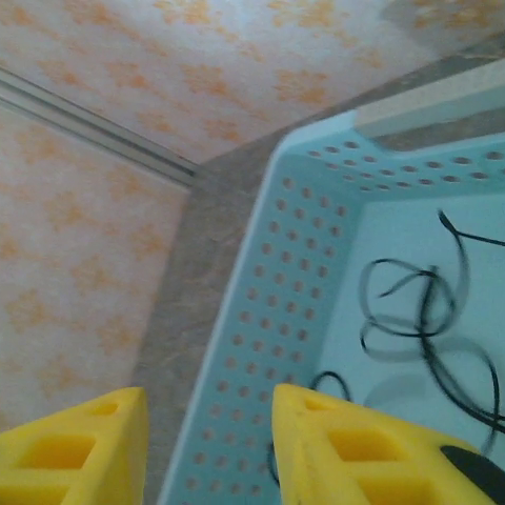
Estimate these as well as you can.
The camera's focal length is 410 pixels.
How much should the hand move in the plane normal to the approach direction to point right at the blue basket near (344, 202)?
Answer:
Right by 9.2 cm, then down by 2.0 cm
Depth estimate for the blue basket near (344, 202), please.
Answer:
About 27.6 cm
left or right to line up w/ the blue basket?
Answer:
Right
